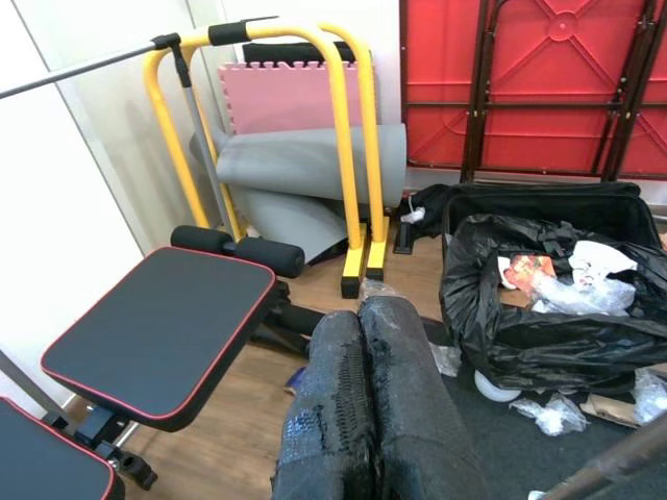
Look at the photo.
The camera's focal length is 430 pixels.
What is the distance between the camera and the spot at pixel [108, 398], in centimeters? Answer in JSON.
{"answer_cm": 53.1}

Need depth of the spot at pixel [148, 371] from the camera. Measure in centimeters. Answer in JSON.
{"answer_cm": 55.8}

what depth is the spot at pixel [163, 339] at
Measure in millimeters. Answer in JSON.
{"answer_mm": 602}

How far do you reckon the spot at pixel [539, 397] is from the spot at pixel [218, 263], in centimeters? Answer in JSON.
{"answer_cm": 73.9}

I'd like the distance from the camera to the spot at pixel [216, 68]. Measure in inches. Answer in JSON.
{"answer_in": 57.9}

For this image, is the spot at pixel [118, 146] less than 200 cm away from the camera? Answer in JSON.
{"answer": true}

